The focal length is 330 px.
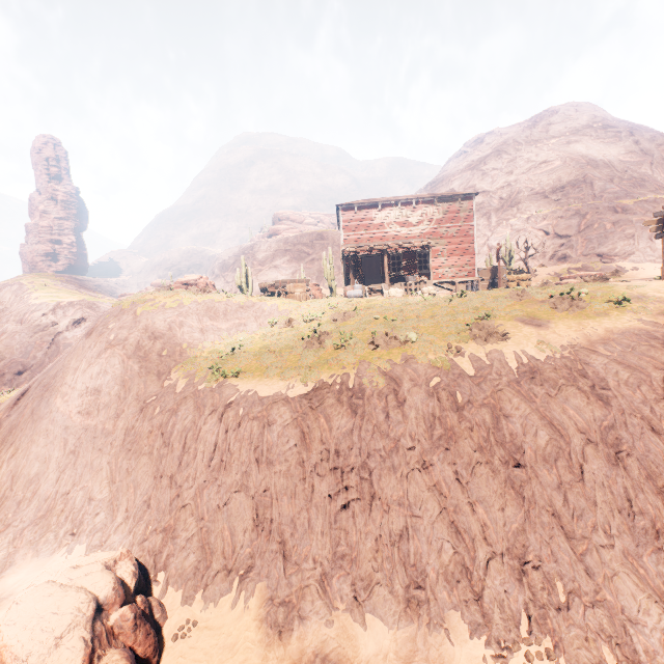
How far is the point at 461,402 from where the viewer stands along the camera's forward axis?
9484 millimetres

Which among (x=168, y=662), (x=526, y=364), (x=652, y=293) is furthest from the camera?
(x=652, y=293)

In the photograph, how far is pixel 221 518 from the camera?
9.48m

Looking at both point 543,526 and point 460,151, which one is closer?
point 543,526

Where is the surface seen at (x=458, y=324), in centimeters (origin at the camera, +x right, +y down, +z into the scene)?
(500, -31, 1316)

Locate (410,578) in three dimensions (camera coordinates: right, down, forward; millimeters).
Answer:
(1860, 5851, 7883)

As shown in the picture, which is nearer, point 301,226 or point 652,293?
point 652,293

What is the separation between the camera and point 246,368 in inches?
524

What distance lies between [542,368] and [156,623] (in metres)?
12.0

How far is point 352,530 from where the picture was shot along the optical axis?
867cm

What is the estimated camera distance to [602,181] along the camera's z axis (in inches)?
1624

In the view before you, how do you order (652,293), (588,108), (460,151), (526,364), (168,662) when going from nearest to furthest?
(168,662) < (526,364) < (652,293) < (588,108) < (460,151)

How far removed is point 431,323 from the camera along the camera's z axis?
14234 mm

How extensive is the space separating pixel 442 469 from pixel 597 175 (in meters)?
50.9

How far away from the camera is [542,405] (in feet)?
29.6

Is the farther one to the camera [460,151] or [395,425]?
[460,151]

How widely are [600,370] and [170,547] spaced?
13207 mm

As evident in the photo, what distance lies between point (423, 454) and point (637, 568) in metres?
4.70

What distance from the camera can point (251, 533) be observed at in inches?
361

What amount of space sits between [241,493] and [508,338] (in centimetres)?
986

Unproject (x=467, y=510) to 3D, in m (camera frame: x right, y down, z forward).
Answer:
(3.33, 4.40, 8.16)

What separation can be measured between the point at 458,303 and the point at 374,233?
11.7m

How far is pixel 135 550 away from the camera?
9797 millimetres
